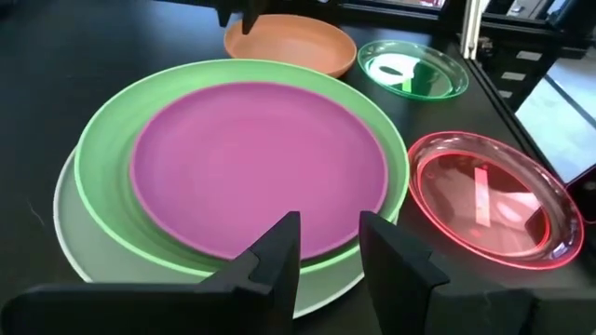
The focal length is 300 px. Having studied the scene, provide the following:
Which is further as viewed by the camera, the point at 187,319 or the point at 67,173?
the point at 67,173

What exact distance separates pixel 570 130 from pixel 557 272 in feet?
7.344

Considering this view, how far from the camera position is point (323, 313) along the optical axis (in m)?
0.203

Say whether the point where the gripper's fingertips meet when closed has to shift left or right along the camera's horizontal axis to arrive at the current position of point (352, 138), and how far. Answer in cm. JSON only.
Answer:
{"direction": "right", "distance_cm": 3.9}

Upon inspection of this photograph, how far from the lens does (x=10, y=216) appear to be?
0.748ft

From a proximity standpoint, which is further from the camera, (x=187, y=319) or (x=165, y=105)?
(x=165, y=105)

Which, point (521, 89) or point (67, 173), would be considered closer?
point (67, 173)

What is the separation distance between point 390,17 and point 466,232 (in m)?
0.451

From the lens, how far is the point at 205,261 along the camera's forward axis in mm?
193

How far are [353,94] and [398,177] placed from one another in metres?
0.110

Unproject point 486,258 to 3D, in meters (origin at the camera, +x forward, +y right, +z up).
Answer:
(0.241, 0.150, -0.070)

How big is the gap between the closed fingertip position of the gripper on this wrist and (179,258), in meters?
0.128

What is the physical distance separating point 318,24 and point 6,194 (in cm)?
43.2

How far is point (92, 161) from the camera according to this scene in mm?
218

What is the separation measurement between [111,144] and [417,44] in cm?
45.6

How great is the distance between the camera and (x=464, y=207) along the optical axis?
10.77 inches

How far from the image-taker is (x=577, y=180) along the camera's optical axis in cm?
27.9

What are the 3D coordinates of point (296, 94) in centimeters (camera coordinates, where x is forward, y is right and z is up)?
(31.1, -0.4, 7.9)

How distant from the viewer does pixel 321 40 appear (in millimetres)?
464

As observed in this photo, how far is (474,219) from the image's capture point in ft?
0.873

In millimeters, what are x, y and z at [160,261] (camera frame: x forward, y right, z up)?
(169, -79, -51)

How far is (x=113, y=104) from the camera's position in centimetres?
24.6

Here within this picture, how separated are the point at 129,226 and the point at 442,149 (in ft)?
0.980

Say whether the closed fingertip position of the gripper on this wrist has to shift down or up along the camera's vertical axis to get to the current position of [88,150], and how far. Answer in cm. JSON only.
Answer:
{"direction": "up", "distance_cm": 3.4}

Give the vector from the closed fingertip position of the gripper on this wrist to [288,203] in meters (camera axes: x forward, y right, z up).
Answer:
(0.138, -0.020, -0.008)

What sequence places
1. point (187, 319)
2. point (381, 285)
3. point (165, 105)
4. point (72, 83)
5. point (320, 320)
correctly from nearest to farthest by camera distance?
point (187, 319), point (381, 285), point (320, 320), point (165, 105), point (72, 83)

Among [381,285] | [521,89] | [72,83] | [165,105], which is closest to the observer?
[381,285]
